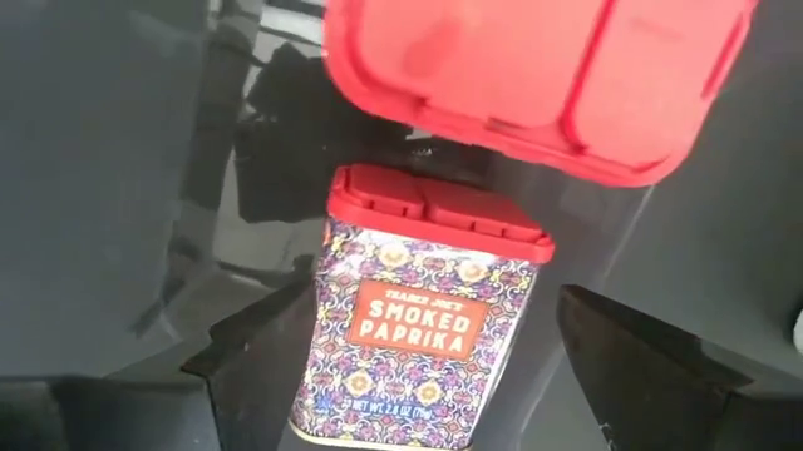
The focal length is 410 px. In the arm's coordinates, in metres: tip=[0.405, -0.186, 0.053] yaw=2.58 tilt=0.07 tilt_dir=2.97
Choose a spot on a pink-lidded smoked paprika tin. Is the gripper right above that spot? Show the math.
Pink-lidded smoked paprika tin: pixel (436, 251)
Where the gripper would land: (442, 292)
Offset right in the picture ≈ -0.003 m
Offset up in the picture ≈ 0.012 m
Picture right, in the arm's axes = (cos(yaw), sin(yaw)) = (cos(2.58), sin(2.58)) = (-0.846, 0.533)
Picture up, in the arm's axes = (-sin(yaw), cos(yaw)) = (-0.533, -0.846)
Move = offset right · picture right + offset up · picture up = -0.003 · (-0.846, 0.533) + 0.012 · (-0.533, -0.846) = (-0.004, -0.012) m
Goal = tip + move = (0.405, -0.186) + (-0.004, -0.012) = (0.401, -0.198) m
Distance to move = √((-0.004)² + (-0.012)²) = 0.013 m
Lined up (within 0.02 m)? 0.013 < 0.02, so yes
